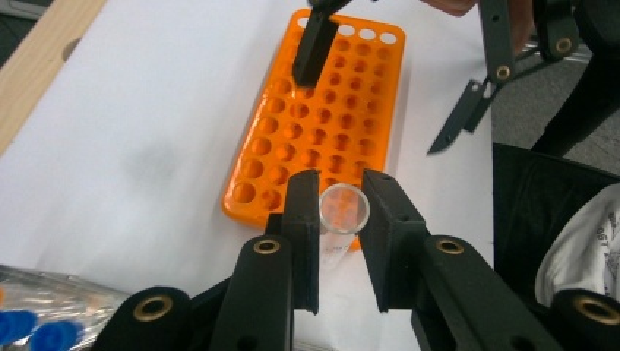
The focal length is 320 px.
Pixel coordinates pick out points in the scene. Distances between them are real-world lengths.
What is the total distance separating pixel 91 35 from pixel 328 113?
0.329m

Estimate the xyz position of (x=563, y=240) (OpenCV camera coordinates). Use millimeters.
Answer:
(303, 77, 376)

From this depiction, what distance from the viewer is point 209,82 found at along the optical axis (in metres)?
0.366

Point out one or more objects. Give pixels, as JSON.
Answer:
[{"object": "clear bag", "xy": [51, 300]}, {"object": "clear tube", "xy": [344, 212]}]

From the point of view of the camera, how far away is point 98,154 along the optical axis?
1.083 feet

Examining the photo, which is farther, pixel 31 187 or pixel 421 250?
pixel 31 187

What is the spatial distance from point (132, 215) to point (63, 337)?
16.3cm

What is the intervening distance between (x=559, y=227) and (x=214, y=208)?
415mm

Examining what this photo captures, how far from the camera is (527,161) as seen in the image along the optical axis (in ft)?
1.441

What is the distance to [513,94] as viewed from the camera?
1.183m

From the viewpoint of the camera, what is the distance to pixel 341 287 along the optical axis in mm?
280

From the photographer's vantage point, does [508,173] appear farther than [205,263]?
Yes

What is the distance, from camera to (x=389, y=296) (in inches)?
3.20

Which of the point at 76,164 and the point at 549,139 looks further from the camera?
the point at 549,139

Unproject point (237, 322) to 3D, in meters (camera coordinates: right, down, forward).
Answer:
(-0.012, 0.024, 0.051)

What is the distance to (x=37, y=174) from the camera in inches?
12.61

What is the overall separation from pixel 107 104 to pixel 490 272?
1.330ft

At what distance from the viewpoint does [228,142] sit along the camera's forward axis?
336mm
